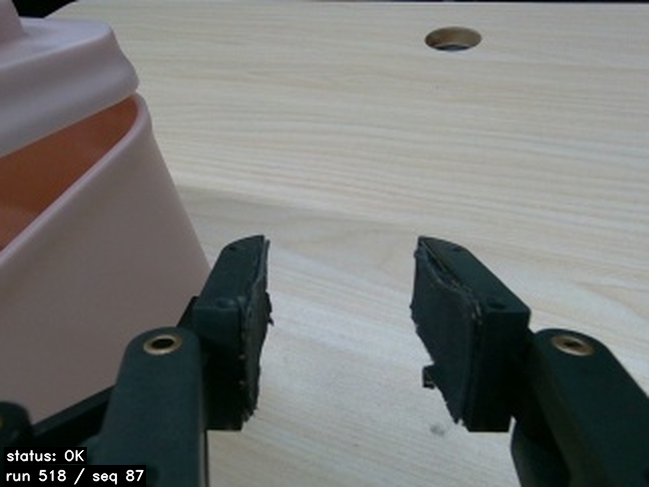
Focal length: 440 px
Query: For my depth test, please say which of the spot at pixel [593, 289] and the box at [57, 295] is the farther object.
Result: The spot at pixel [593, 289]
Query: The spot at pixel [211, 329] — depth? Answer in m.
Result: 0.074 m
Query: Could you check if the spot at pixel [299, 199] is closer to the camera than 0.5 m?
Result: Yes
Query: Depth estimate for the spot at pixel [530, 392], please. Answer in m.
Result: 0.072 m
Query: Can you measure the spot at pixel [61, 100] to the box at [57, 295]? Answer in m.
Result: 0.056 m
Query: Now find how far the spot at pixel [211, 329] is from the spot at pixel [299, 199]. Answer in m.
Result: 0.216 m
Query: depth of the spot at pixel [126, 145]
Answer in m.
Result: 0.122 m
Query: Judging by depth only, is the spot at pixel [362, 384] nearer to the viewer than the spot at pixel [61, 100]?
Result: No
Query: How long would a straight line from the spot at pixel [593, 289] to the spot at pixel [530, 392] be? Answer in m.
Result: 0.178 m
